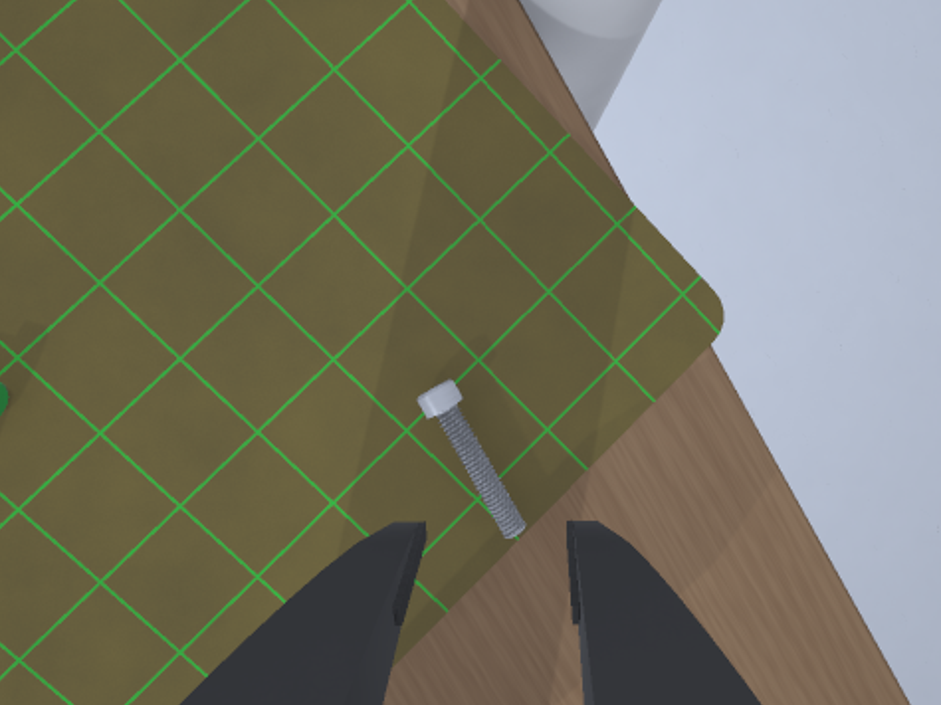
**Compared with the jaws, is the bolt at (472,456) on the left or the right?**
left

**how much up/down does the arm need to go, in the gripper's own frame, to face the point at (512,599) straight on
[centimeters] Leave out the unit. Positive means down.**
9.5

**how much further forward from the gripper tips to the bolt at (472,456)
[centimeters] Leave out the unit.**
7.5

